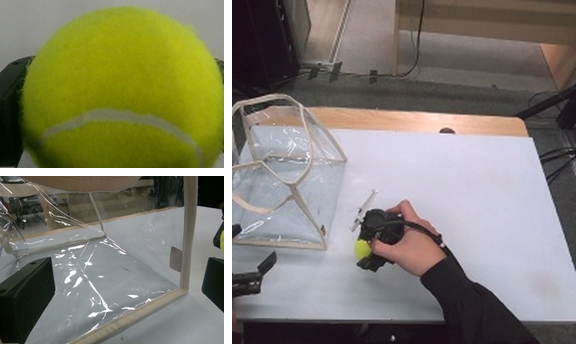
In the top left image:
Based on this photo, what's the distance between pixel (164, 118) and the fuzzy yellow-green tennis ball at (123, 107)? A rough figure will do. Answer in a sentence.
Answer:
A string stretched from pixel (164, 118) to the fuzzy yellow-green tennis ball at (123, 107) would measure 11 millimeters.
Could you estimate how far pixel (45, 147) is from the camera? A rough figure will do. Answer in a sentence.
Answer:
In camera coordinates, pixel (45, 147) has a depth of 67 millimeters.
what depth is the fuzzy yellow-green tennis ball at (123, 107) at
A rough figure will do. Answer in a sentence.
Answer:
The camera sees the fuzzy yellow-green tennis ball at (123, 107) at a depth of 62 millimeters.
